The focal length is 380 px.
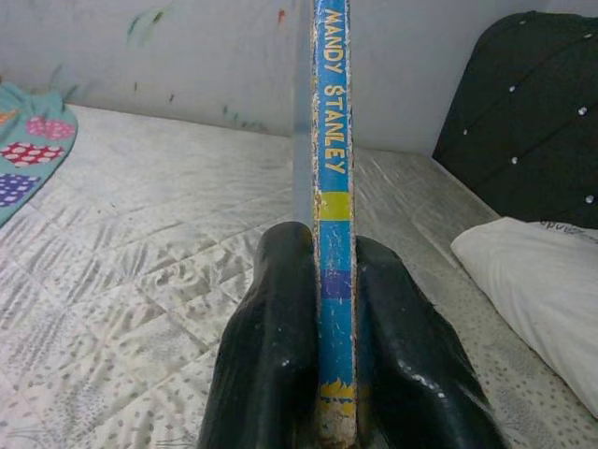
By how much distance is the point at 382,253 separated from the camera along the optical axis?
0.080 meters

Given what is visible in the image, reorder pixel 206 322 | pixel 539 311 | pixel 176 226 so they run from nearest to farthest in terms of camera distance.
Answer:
pixel 206 322 < pixel 539 311 < pixel 176 226

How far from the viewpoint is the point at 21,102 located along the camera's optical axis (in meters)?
1.083

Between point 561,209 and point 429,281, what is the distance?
1.470 ft

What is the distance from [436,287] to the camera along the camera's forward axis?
77.1cm

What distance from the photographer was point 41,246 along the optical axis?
631mm

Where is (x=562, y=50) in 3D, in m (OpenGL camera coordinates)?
(0.675, 0.448, -0.994)

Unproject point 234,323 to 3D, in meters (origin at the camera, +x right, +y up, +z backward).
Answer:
(-0.012, -0.018, -0.067)

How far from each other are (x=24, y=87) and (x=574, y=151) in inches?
62.78

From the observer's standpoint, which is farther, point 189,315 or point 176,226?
point 176,226

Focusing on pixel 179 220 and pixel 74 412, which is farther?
pixel 179 220

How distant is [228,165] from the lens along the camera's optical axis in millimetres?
1060

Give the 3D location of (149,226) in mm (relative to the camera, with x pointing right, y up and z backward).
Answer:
(-301, -7, -738)

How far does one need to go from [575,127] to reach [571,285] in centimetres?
49.9

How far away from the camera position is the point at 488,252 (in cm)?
78.8

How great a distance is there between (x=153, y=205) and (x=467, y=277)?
0.694 metres

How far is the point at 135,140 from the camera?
1076 millimetres

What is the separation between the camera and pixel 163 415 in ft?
1.419

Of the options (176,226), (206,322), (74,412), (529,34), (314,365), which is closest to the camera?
(314,365)

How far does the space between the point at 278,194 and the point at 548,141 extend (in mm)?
723

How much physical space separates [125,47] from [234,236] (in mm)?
830

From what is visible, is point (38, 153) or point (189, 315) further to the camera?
point (38, 153)

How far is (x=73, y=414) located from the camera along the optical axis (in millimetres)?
415
